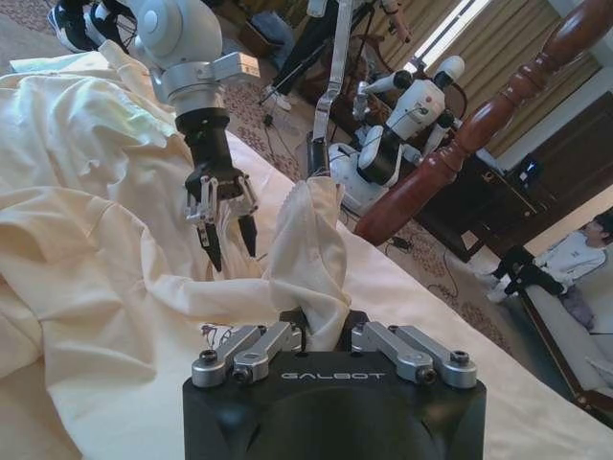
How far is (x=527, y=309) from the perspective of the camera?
3.200 metres

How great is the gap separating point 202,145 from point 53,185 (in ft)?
0.561

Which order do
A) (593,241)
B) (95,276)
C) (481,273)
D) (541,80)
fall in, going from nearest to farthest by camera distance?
(95,276)
(541,80)
(593,241)
(481,273)

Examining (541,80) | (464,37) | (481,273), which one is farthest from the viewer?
(464,37)

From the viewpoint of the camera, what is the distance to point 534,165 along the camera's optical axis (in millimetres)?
3312

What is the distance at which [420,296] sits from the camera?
81.5 centimetres

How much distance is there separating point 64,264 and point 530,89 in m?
0.901

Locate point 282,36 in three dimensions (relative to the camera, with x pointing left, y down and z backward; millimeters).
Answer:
(201, -2024, -3851)

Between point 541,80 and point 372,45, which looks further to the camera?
point 372,45

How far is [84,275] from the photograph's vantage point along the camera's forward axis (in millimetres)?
331

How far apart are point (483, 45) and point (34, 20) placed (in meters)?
4.608

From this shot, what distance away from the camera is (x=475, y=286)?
11.238 ft

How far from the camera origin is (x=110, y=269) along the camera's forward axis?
35.2 centimetres

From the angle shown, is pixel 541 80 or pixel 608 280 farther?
pixel 608 280

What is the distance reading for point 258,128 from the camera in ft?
8.467

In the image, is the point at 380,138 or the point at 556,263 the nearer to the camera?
the point at 380,138

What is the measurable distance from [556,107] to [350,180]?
3.439 metres

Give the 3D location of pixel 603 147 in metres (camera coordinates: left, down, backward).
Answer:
(-3.334, -0.944, -4.087)

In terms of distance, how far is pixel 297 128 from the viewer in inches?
122.49

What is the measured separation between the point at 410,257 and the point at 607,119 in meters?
3.068

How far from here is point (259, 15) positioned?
373.2 cm

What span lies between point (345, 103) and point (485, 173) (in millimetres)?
1534

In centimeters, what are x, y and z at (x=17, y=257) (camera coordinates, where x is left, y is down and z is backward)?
(23.3, 2.0, -30.5)
